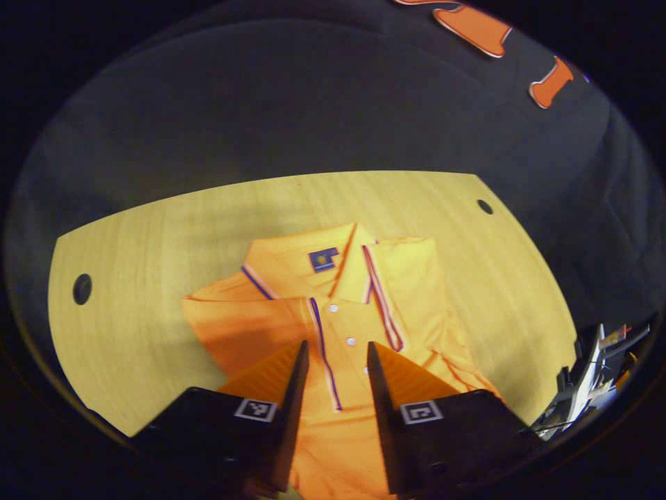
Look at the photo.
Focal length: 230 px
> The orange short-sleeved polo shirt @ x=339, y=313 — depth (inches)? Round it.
10 inches
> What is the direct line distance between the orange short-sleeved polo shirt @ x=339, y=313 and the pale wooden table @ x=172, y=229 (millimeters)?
281 millimeters
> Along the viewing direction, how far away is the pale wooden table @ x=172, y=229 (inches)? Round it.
11 inches
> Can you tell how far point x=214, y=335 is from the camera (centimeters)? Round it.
21 centimeters
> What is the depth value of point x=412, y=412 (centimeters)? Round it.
6 centimeters
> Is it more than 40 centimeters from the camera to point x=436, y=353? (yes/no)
No
